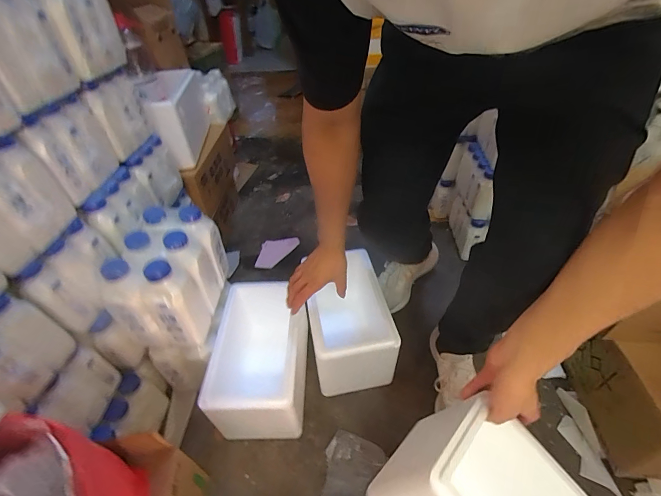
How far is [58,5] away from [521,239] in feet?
2.588

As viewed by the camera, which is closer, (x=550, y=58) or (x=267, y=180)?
(x=550, y=58)

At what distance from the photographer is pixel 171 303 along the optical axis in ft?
1.739

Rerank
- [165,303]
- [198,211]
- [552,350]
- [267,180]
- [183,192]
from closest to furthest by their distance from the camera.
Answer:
[552,350] < [165,303] < [198,211] < [183,192] < [267,180]

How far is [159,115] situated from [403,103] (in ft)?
1.931

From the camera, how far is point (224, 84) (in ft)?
3.810

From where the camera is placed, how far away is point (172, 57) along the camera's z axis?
102.8 centimetres

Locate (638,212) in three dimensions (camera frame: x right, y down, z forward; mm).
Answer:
(276, -32, 289)

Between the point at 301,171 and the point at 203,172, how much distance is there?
56.0cm

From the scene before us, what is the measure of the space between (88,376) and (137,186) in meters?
0.367

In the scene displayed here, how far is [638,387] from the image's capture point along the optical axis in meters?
0.562

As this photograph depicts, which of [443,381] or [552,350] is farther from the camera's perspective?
[443,381]

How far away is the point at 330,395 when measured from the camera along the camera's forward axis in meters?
0.755

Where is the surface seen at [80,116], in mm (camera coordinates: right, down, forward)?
(-427, -225, 553)

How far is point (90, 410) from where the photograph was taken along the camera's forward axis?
56.1 cm

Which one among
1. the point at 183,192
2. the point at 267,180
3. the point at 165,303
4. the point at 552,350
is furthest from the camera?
the point at 267,180

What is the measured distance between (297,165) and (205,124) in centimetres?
50.4

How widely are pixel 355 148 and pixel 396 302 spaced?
537 millimetres

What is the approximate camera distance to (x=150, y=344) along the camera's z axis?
2.074 ft

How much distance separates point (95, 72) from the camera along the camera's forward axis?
1.896 ft

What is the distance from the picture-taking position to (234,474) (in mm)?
662

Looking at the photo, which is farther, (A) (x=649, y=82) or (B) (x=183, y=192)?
(B) (x=183, y=192)

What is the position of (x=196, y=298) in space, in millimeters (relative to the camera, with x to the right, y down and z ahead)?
(-244, 91, 587)
